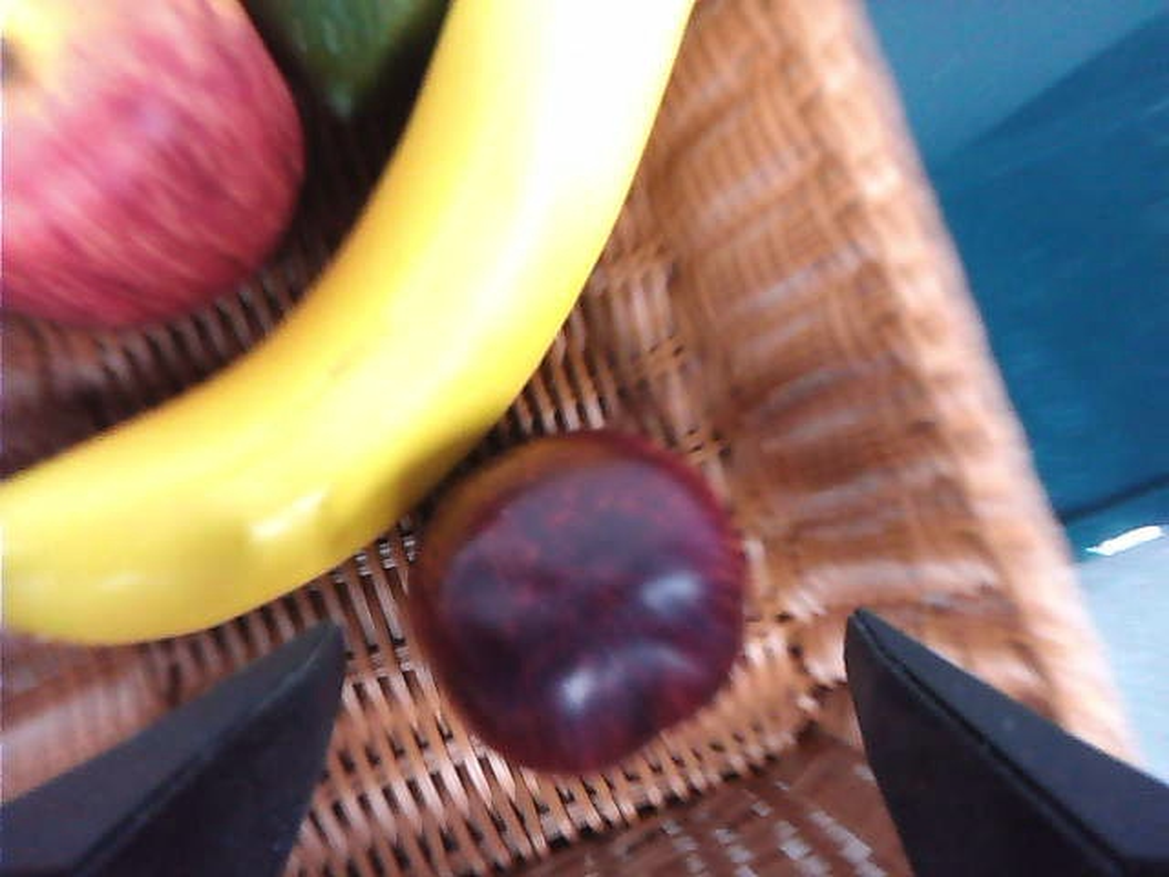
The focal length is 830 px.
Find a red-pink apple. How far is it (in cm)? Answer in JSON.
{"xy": [137, 165], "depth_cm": 12.5}
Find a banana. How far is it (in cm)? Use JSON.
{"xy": [393, 349], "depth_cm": 14.5}
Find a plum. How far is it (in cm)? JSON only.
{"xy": [585, 600], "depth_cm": 12.6}
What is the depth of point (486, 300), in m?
0.145
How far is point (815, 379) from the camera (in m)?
0.166
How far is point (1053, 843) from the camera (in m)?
0.075
